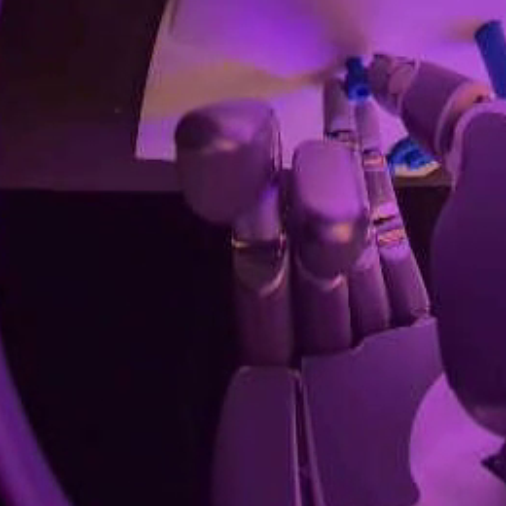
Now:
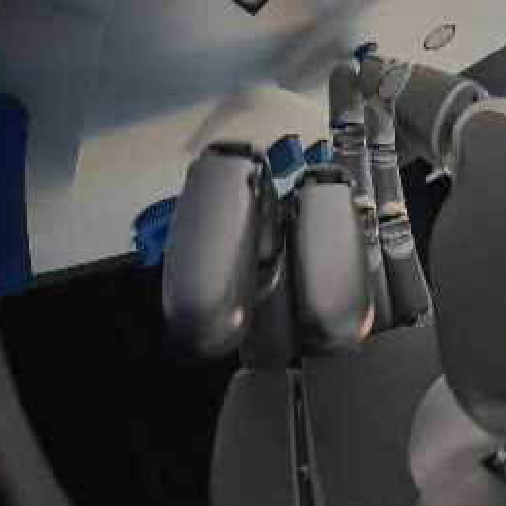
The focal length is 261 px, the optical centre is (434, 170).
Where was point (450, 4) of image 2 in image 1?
out of view
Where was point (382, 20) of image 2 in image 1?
out of view
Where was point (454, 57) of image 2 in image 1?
out of view
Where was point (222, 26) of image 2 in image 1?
out of view
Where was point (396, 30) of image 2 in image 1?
out of view
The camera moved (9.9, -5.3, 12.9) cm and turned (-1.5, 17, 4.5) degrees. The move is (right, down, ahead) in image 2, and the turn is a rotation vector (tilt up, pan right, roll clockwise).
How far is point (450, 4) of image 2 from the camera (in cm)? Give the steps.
Match in image 1: out of view, so can't triangulate
Depth ≈ 13.6 cm
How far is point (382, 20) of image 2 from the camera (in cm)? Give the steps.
Match in image 1: out of view, so can't triangulate
Depth ≈ 11.5 cm
